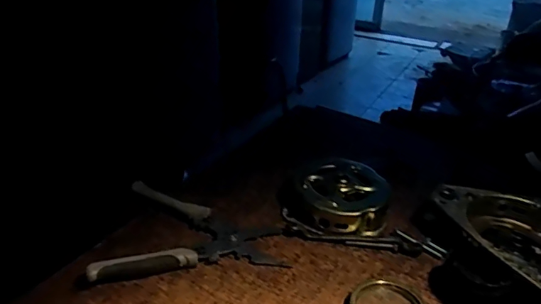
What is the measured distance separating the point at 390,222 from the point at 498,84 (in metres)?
1.710

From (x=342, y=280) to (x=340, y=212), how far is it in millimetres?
74

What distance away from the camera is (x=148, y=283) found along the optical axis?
1.393 ft

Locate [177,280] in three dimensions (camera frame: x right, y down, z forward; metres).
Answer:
(-0.086, 0.119, 0.433)

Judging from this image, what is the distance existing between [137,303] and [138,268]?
34 millimetres

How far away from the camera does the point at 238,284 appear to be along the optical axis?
433 mm

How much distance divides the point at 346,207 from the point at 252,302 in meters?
0.147

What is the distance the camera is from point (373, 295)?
424mm

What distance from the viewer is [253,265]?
45.8 centimetres

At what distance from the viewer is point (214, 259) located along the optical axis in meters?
0.452

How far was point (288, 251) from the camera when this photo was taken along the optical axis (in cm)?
47.7

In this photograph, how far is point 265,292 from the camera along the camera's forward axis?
0.427 m

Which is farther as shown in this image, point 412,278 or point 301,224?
point 301,224

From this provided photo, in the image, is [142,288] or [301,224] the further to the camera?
[301,224]

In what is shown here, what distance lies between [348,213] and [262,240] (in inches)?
3.73

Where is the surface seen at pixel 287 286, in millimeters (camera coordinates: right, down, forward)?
(16, 126, 435)

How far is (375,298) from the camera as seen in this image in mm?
422

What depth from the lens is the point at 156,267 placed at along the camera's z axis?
1.422ft

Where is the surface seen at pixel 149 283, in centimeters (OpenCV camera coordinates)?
(-11.1, 12.1, 42.5)

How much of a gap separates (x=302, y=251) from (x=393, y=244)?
0.313ft
